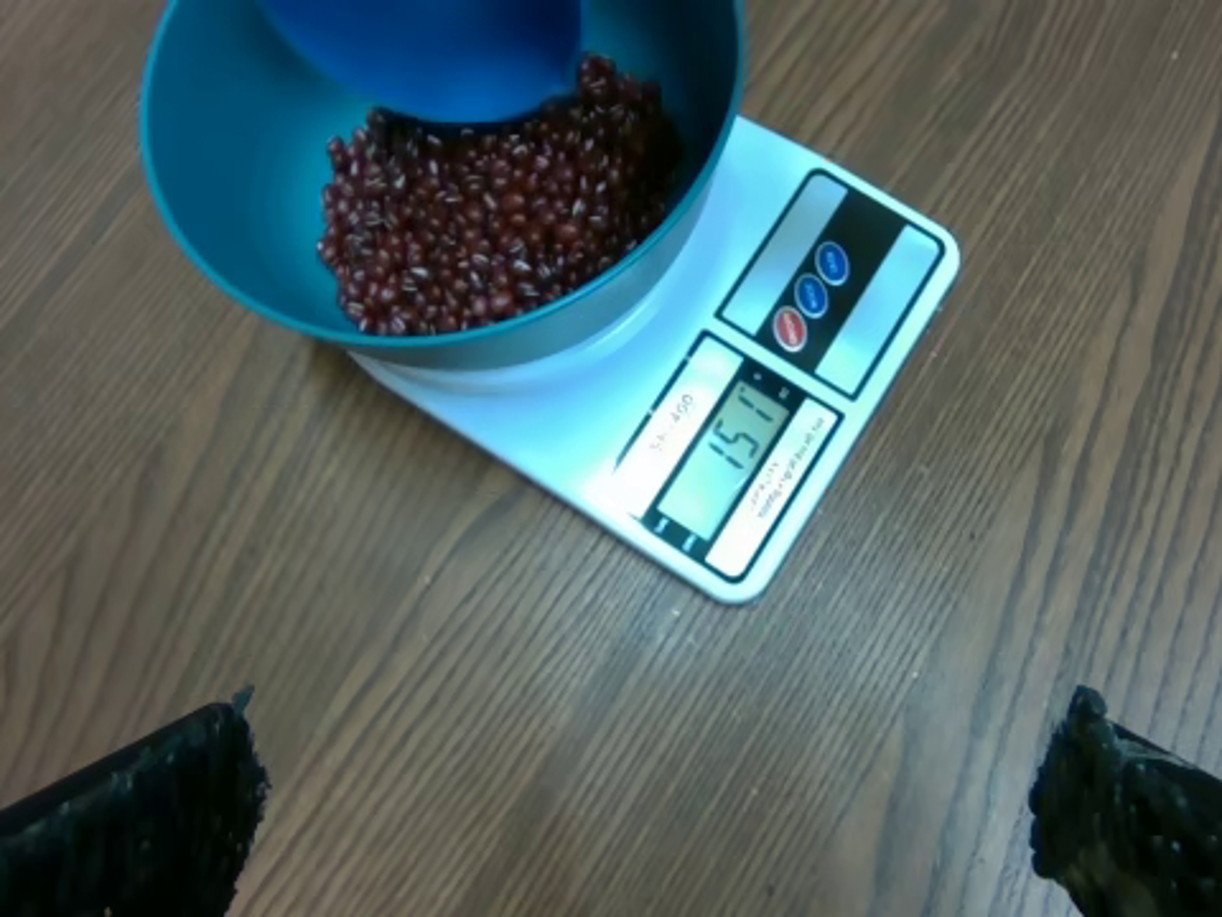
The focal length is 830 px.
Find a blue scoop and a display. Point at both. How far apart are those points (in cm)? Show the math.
Blue scoop: pixel (462, 62), depth ≈ 24.3 cm
Display: pixel (744, 429), depth ≈ 27.6 cm
Gap across the image ≈ 13.8 cm
Depth gap = 27.6 - 24.3 = 3.3 cm
Total distance = √(gap across the image² + depth gap²) = √(13.8² + 3.3²) = 14.2 cm
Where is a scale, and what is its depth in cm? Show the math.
Position in the image: (681, 424)
Edge pixels: (549, 491), (776, 134)
Span in pixels = √((776 - 549)² + (491 - 134)²) = 423 px
Actual span ≈ 15.2 cm
Distance = focal length · actual span / span in pixels = 830 · 15.2 / 423 = 29.8 cm
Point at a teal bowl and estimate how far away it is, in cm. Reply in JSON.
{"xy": [245, 113], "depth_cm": 25.8}
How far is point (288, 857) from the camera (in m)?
0.27
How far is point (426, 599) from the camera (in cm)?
28.8
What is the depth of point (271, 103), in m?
0.27
